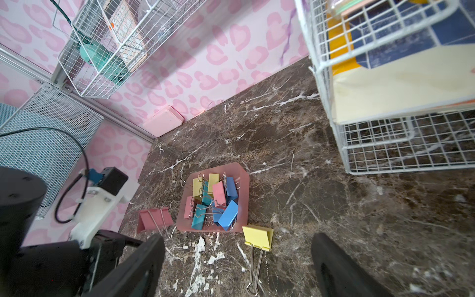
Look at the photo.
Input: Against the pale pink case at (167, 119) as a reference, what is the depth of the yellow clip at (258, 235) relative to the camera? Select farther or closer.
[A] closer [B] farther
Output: [A] closer
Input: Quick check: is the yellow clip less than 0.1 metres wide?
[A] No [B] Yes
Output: [B] Yes
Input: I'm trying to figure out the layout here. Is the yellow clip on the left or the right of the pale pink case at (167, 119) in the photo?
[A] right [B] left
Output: [A] right
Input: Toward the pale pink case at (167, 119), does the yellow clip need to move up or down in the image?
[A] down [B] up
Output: [B] up
